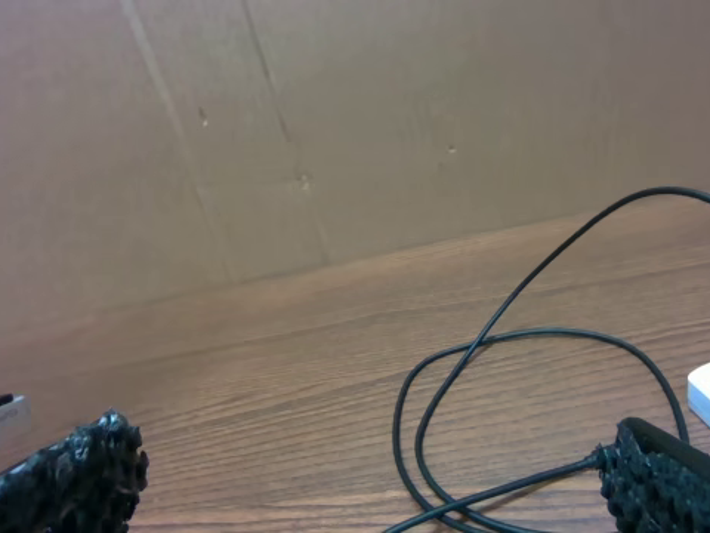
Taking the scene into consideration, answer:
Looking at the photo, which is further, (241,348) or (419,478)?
(241,348)

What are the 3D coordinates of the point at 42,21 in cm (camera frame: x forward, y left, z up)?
(59.2, 37.5, 29.5)

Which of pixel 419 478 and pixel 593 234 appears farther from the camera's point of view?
pixel 593 234

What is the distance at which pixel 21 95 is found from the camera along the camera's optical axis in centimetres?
63.5

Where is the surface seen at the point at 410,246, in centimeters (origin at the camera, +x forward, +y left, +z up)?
(63.7, -7.5, 2.7)

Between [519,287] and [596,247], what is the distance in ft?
0.351

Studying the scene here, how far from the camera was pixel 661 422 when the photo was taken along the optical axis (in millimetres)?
287

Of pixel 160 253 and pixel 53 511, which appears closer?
pixel 53 511

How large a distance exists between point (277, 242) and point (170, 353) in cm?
19.7

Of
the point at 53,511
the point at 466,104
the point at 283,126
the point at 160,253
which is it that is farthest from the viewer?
the point at 160,253

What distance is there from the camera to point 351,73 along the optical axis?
55.9cm

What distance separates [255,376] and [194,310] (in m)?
0.231

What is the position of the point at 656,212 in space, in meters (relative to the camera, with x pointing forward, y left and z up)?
(0.527, -0.345, 0.062)

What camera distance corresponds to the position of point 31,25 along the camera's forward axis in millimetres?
595

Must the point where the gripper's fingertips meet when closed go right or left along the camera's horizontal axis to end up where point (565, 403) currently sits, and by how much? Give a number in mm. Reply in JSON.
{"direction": "right", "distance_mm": 141}

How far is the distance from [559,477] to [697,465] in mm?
240

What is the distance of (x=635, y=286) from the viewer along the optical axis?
1.365 ft

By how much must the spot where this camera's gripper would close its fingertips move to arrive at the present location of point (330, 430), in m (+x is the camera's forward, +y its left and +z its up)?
(0.279, 0.023, -0.092)

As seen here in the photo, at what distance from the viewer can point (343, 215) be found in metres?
0.634

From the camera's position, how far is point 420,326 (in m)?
0.463

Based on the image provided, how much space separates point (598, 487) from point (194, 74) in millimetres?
587

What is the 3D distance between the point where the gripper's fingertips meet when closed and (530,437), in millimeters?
253

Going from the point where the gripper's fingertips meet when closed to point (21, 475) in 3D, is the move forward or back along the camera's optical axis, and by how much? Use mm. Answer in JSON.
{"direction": "back", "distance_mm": 25}

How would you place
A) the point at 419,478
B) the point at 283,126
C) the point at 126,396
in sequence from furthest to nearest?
the point at 283,126 → the point at 126,396 → the point at 419,478

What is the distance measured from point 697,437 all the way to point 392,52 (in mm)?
466

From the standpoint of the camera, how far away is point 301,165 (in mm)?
616

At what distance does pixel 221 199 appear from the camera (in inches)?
25.73
